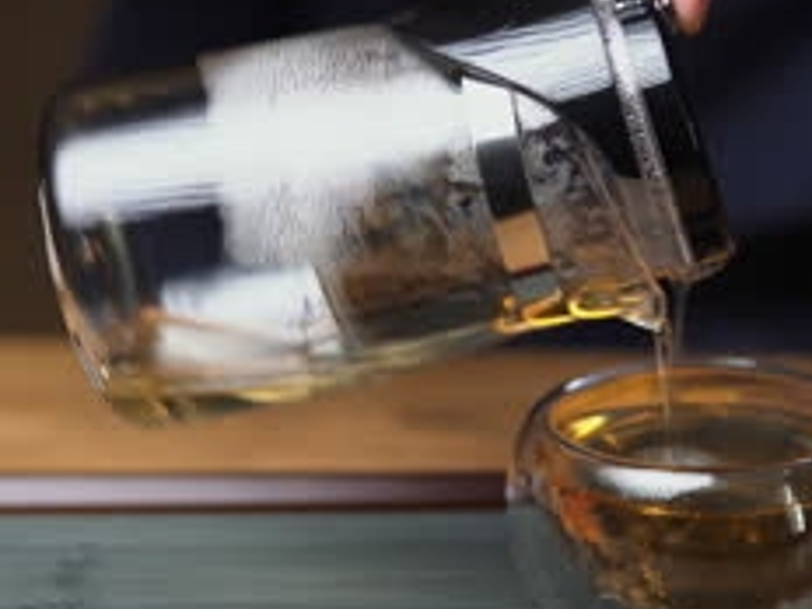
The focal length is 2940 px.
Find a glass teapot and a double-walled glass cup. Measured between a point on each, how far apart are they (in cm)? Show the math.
Glass teapot: at (379, 180), depth ~ 57.2 cm
Double-walled glass cup: at (708, 516), depth ~ 54.9 cm
Gap in the image plane ~ 8.9 cm
Depth gap = 57.2 - 54.9 = 2.3 cm
Straight-line distance = sqrt(gap in the image plane**2 + depth gap**2) = sqrt(8.9**2 + 2.3**2) = 9.2 cm
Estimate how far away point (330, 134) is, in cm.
57.1
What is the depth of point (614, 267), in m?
0.58
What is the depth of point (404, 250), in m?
0.57
